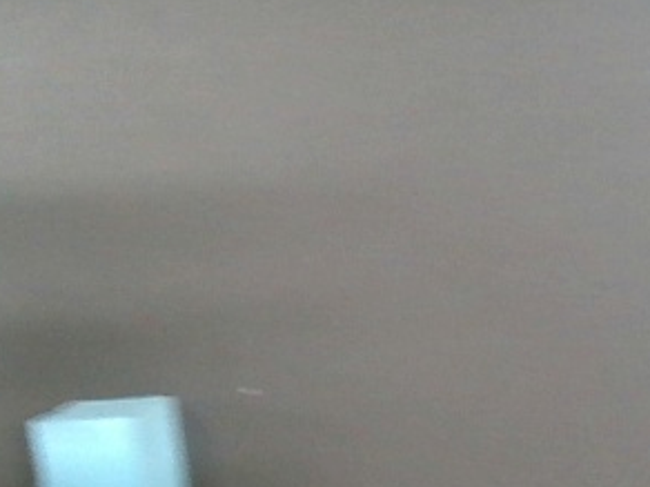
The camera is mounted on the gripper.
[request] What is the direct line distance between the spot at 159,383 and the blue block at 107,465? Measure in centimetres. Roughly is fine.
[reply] 8
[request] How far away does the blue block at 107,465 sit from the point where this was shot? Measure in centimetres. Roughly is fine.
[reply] 45
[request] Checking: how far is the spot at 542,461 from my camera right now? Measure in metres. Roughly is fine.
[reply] 0.49
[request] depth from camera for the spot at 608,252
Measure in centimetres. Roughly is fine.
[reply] 48
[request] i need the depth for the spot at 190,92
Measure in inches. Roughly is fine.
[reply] 20
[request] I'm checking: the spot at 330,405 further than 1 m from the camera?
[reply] No.
